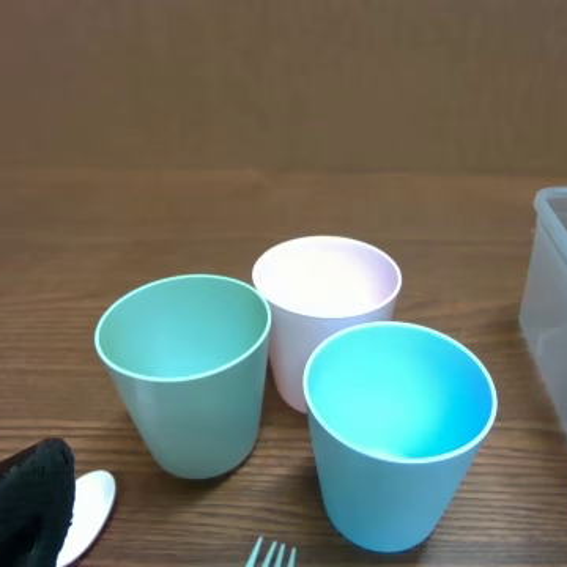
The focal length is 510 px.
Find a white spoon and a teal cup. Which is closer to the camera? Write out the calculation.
White spoon: pixel (95, 485), depth ≈ 25.0 cm
Teal cup: pixel (181, 331), depth ≈ 27.5 cm
Compare the depths: 25.0 < 27.5
Closer: white spoon
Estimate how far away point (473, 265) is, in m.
0.437
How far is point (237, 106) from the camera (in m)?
0.546
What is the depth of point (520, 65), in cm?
52.8
